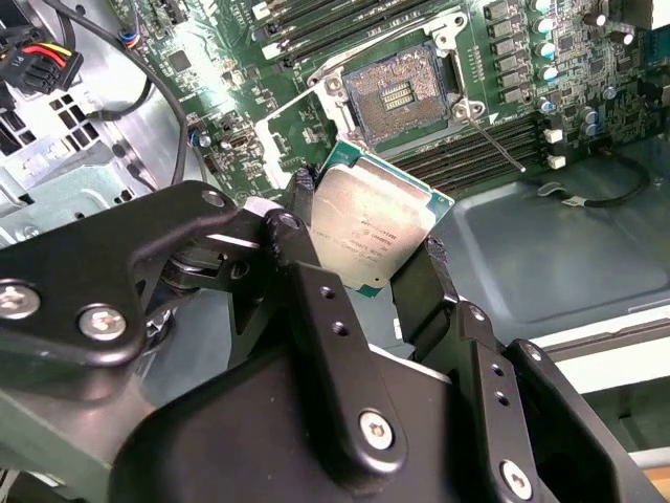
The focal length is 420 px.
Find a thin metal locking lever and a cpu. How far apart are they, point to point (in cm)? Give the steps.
Thin metal locking lever: pixel (506, 154), depth ≈ 28.7 cm
Cpu: pixel (376, 214), depth ≈ 14.2 cm
Difference in the image plane ≈ 11.8 cm
Depth difference = 28.7 − 14.2 = 14.5 cm
Total distance = √(difference in the image plane² + depth difference²) = √(11.8² + 14.5²) = 18.7 cm
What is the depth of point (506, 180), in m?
0.304
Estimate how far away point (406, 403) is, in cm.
8.1
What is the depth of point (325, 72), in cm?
25.9
